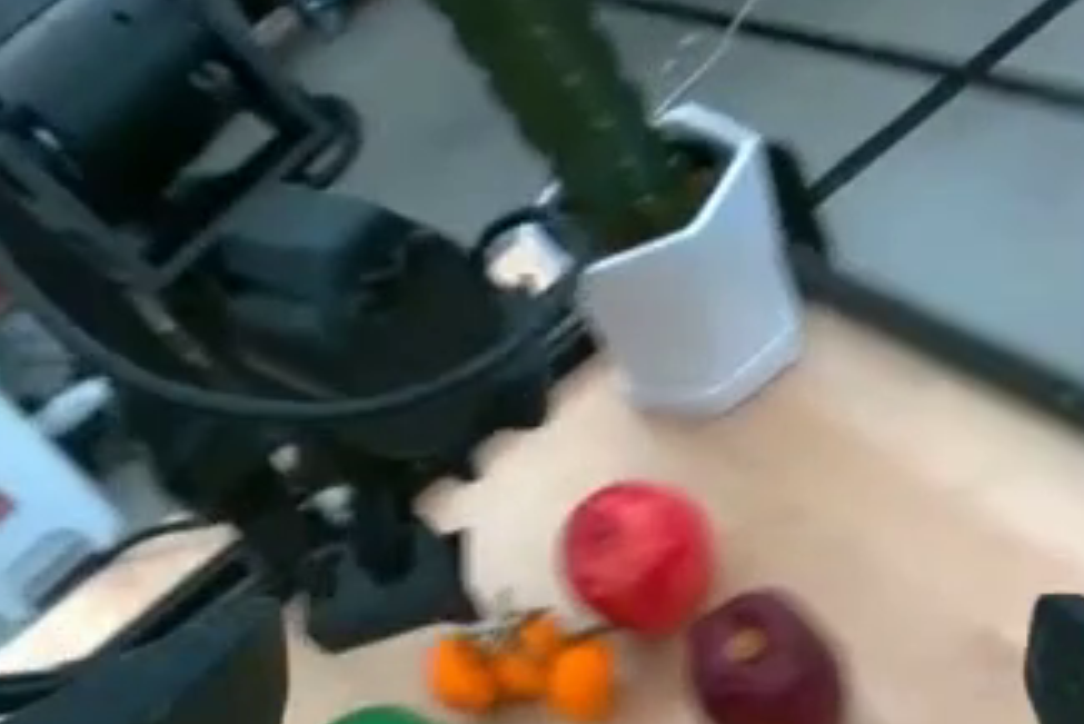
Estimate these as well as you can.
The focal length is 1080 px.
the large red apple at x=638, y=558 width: 8 centimeters.
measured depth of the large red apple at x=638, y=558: 53 centimeters.
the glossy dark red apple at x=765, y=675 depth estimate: 44 centimeters.
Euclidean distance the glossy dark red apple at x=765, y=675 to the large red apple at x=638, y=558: 11 centimeters.
